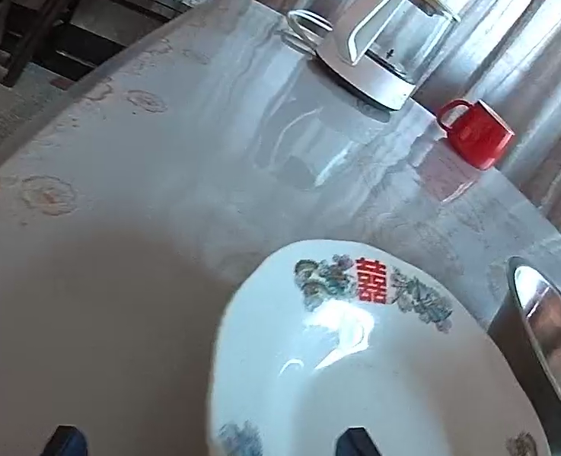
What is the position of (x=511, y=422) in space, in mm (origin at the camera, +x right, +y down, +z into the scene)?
(114, 86, 191)

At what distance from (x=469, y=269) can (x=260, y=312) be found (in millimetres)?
277

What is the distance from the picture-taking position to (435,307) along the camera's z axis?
20.8 centimetres

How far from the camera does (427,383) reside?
19.6 cm

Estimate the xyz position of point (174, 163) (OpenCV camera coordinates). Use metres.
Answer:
(-0.053, -0.034, 0.234)

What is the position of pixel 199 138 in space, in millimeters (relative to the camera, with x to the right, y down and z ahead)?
(-45, -53, 266)

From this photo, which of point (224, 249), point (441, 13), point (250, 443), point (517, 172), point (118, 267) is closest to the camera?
point (250, 443)

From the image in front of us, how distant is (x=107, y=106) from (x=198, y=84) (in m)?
0.095

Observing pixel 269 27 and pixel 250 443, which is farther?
pixel 269 27

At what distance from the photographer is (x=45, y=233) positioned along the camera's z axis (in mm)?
158

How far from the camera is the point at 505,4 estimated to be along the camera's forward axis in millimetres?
1437

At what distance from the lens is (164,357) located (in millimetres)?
149

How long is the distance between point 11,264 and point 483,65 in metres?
1.792

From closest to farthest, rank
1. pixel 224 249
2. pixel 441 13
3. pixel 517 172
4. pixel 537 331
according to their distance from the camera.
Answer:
pixel 224 249 → pixel 537 331 → pixel 441 13 → pixel 517 172

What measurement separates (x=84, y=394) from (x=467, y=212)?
44.1 cm

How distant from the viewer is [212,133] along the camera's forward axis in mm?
279

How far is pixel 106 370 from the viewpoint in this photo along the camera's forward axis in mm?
134

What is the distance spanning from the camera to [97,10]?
5.149 feet

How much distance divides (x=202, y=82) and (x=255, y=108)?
43 mm

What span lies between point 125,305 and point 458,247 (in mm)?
312

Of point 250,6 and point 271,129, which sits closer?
point 271,129

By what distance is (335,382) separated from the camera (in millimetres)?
171
